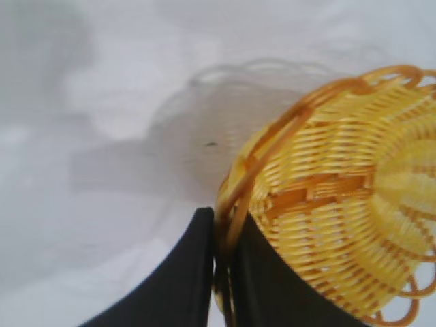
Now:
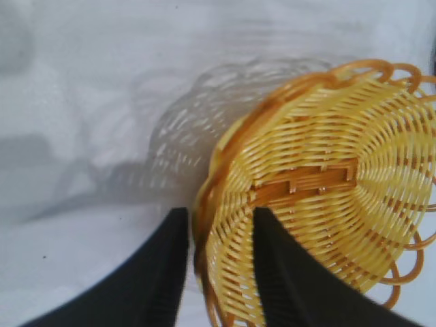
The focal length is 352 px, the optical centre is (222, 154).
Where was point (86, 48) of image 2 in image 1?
hidden
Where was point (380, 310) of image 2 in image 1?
on the gripper
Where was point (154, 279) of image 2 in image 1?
on the gripper
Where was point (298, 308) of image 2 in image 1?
on the gripper
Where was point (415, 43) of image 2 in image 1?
out of view
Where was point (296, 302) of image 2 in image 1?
on the gripper
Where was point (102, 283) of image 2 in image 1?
on the gripper
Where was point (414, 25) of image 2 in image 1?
out of view
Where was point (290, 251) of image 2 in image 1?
on the gripper
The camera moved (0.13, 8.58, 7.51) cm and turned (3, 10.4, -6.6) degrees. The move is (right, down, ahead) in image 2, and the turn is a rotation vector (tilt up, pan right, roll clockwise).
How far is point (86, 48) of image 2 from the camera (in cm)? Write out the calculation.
In image 1: hidden, so can't triangulate
Depth by eye ≈ 13.9 cm
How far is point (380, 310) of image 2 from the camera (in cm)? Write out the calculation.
In image 1: it moves with the camera, so can't triangulate
Depth by eye ≈ 6.6 cm
